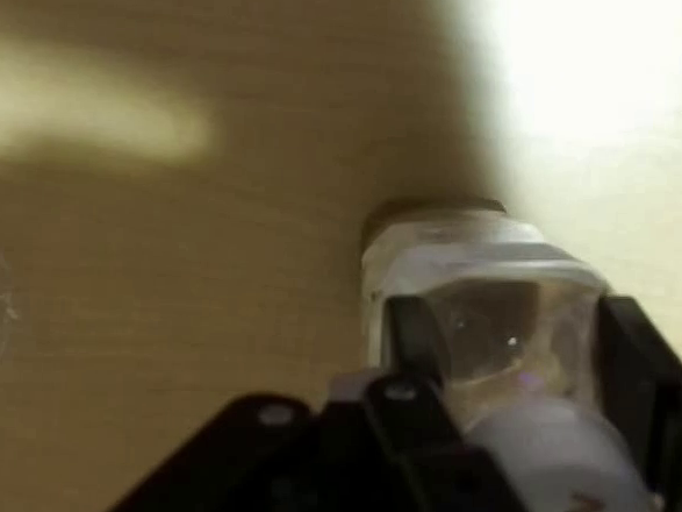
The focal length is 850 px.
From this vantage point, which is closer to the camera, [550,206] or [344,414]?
[344,414]

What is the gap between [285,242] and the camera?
1.143ft

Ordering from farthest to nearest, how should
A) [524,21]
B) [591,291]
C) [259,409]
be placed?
[524,21]
[591,291]
[259,409]

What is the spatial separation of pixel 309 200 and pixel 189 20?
0.08m

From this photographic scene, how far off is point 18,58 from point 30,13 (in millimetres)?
18

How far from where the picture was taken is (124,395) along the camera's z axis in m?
0.36

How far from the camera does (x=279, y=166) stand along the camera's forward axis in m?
0.34

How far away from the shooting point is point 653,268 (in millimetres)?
346

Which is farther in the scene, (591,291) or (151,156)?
(151,156)

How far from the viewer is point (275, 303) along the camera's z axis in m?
0.35

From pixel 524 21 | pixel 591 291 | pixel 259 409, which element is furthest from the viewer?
pixel 524 21

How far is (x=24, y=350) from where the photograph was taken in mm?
359

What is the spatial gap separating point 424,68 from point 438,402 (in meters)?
0.23

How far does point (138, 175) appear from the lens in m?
0.34

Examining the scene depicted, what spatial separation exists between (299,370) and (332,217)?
66 millimetres

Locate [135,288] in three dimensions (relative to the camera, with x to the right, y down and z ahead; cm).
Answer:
(-8.5, 1.3, 35.3)

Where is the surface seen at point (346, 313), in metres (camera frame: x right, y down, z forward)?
(0.003, 0.024, 0.353)

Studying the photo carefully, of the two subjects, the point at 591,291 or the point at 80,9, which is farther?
the point at 80,9

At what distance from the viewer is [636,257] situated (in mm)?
345

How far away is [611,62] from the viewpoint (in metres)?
0.33

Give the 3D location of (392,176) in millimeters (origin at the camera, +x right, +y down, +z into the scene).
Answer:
(21, -32, 343)

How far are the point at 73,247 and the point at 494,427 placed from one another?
0.25 meters

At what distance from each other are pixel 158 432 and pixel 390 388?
258 millimetres
